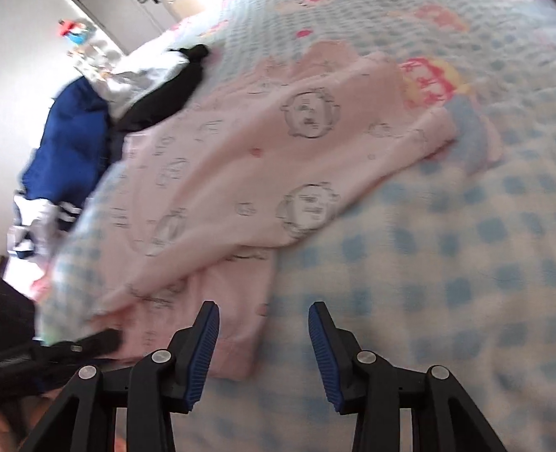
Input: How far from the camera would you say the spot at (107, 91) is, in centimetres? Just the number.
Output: 41.0
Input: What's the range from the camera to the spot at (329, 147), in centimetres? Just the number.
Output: 17.9
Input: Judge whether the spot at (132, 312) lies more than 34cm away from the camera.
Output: no
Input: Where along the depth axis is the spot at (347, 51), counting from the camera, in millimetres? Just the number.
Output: 249
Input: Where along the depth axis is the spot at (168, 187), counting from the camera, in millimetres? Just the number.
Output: 242
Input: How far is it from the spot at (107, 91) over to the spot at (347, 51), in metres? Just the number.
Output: 0.482
